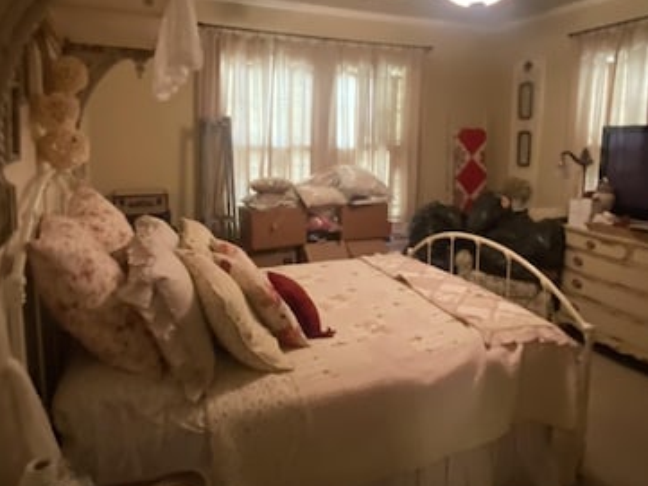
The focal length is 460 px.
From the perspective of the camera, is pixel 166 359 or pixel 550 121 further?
pixel 550 121

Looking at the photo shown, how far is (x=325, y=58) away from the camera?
12.9ft

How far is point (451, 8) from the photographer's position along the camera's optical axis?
3.88 m

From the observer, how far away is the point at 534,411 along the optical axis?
1.84 metres

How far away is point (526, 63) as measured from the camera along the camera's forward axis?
4.21 meters

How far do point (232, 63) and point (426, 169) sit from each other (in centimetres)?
216

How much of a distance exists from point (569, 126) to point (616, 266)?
55.8 inches

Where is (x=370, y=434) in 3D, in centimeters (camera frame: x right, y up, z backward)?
(15, -59, -151)

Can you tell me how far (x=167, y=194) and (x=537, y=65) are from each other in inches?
140

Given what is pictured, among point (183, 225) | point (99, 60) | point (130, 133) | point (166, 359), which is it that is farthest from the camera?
point (130, 133)

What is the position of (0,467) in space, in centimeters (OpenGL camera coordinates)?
(-71, -49, -108)

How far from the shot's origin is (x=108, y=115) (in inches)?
139

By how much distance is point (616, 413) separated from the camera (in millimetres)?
2591

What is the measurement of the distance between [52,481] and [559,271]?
137 inches

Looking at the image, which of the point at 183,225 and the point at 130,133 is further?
the point at 130,133

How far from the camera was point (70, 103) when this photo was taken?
1.58m

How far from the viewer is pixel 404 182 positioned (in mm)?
4481

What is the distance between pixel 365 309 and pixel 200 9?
9.51 ft

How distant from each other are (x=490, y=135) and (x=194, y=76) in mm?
3048

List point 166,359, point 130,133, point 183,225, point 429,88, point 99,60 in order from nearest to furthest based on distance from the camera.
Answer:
point 166,359, point 99,60, point 183,225, point 130,133, point 429,88

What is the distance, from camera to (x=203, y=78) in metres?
3.61

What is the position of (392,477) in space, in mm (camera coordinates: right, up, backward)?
(232, -781, -1645)
